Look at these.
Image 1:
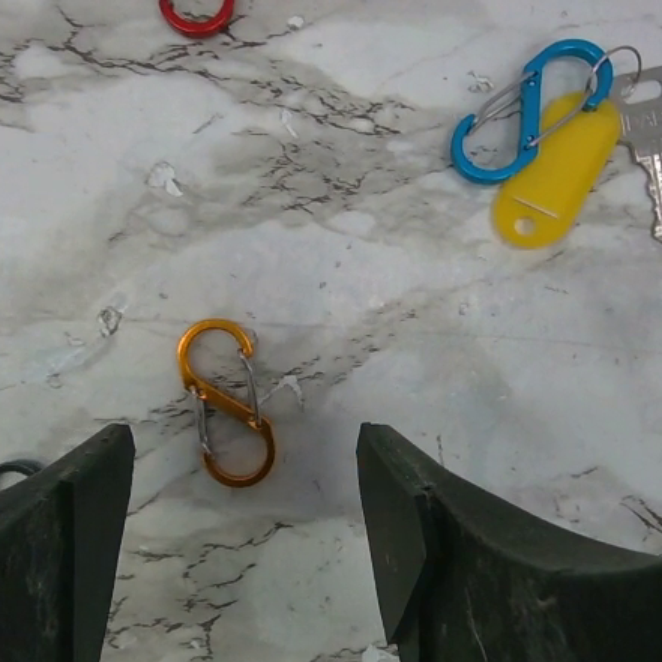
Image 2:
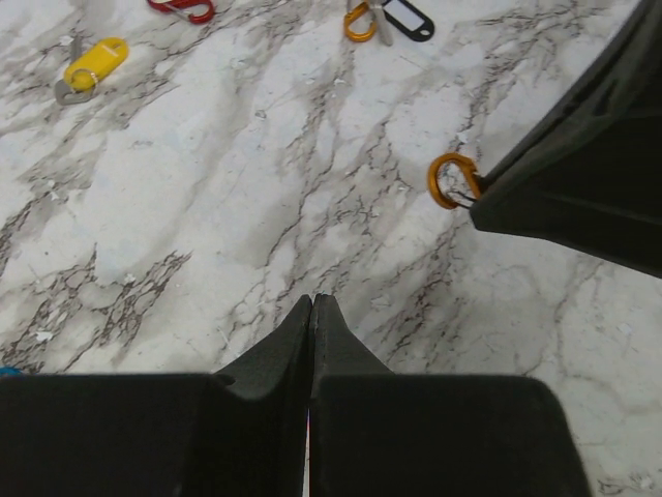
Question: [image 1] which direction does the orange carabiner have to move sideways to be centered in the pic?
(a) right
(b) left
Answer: a

